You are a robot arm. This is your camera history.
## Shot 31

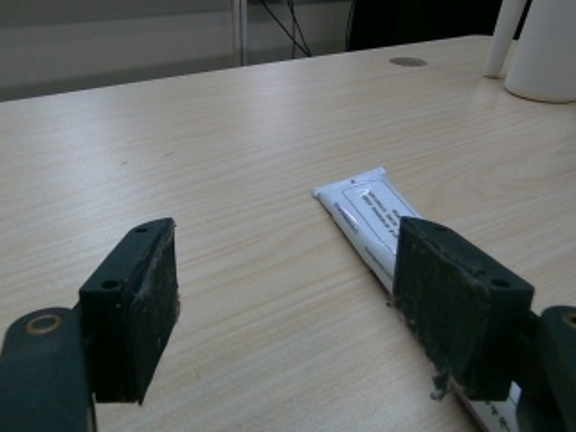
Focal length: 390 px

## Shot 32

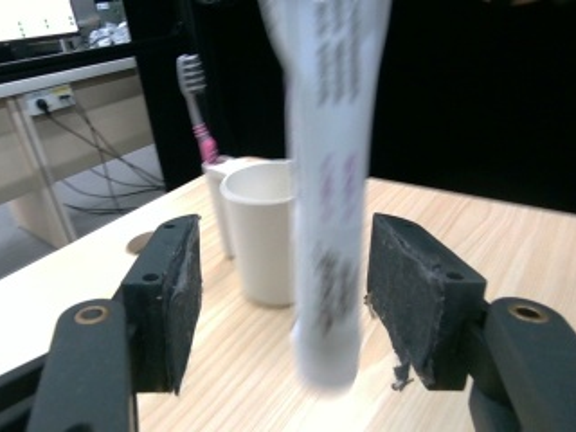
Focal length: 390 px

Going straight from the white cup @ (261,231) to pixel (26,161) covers 147 cm.
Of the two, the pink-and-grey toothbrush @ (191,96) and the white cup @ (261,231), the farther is the pink-and-grey toothbrush.
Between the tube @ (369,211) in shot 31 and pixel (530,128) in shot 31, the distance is 23 cm.
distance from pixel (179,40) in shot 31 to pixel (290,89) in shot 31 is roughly 129 cm
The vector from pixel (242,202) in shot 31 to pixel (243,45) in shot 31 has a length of 159 cm.
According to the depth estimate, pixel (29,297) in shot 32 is 34 cm from the camera.
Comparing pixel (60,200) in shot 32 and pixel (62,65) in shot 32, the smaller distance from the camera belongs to pixel (62,65) in shot 32.
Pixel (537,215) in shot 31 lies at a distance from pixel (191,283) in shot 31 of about 20 cm.
